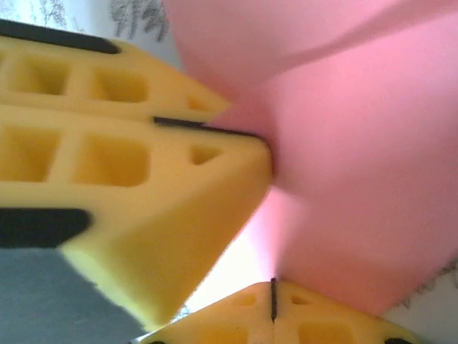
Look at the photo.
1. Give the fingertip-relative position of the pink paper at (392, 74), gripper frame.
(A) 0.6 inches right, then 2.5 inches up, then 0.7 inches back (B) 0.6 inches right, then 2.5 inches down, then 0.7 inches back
(A)
